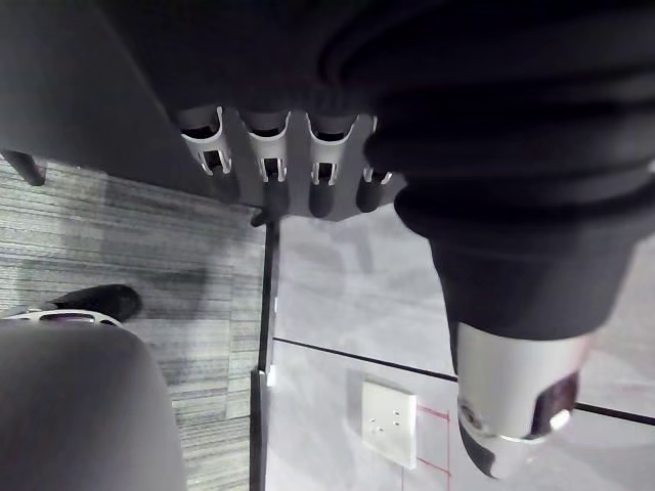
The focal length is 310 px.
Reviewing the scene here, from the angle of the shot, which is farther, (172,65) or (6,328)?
(6,328)

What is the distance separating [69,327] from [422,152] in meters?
0.20

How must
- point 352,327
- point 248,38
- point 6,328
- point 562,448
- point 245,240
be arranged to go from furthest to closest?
1. point 245,240
2. point 352,327
3. point 562,448
4. point 6,328
5. point 248,38

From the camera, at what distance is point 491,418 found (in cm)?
7.3

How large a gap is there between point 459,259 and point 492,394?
1.34 inches

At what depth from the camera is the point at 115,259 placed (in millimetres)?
562

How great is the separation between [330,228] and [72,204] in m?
0.45

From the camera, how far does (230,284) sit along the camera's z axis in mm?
681

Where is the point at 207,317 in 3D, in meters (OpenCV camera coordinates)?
(-0.267, 0.131, 0.647)

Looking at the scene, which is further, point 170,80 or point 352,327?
point 352,327

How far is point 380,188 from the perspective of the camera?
0.458 feet

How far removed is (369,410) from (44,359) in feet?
1.26

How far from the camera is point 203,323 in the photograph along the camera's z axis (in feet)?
2.10

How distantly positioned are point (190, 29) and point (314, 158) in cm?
8.0

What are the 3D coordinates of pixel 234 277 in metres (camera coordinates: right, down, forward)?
(-0.223, 0.051, 0.689)

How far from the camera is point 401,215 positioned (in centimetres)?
6.6

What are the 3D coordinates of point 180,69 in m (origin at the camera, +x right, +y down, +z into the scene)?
(-0.033, -0.039, 0.065)

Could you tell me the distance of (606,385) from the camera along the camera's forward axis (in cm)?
23.2

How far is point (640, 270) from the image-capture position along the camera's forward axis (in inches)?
8.73

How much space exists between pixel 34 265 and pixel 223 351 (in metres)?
0.35

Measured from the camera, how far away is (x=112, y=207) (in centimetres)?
56.7

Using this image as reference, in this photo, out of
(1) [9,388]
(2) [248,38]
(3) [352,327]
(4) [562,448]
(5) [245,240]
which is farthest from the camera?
(5) [245,240]

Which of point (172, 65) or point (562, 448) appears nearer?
point (172, 65)
